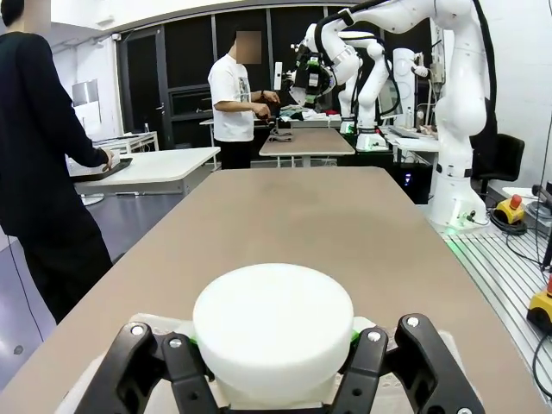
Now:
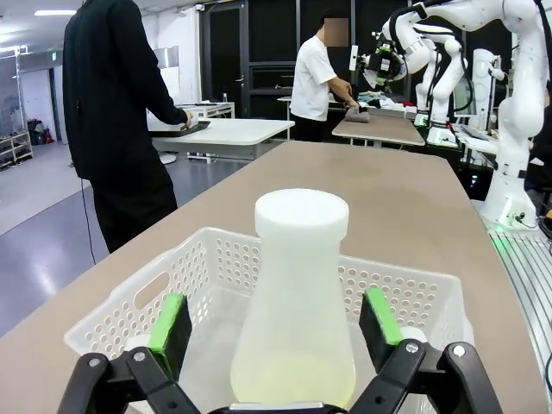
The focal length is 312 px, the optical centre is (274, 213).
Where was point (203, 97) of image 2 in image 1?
[125, 130]
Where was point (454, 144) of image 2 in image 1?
[385, 147]
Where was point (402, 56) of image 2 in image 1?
[330, 68]
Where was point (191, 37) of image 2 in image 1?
[109, 68]
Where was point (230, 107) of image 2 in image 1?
[153, 137]
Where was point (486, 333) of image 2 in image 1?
[478, 369]
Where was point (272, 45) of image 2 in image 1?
[190, 68]
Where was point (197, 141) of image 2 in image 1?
[120, 182]
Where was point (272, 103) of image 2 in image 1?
[195, 128]
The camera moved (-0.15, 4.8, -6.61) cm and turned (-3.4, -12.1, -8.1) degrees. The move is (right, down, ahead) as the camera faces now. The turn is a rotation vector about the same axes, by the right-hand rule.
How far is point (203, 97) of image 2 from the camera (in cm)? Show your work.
In image 1: (125, 130)
Lens distortion: too large to triangulate
Depth by eye ≈ 531.8 cm
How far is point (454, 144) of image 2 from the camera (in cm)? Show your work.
In image 1: (385, 147)
Lens distortion: too large to triangulate
Depth by eye ≈ 175.8 cm
